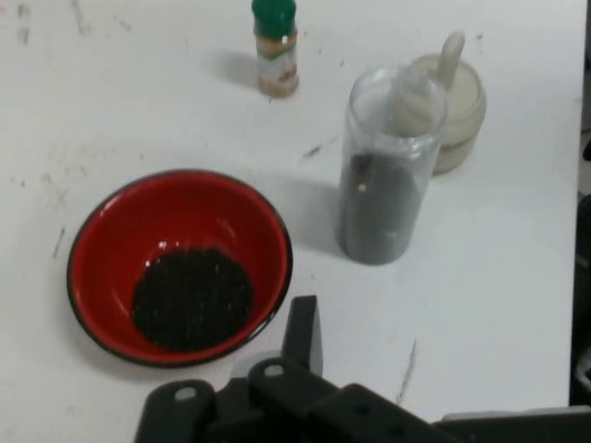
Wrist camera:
From the image, the width of the bowl at pixel <180, 265> is estimated at 15.2 centimetres.
Of the pair the bowl at pixel <180, 265> and the jar at pixel <388, 163>, the one farther out is the bowl.
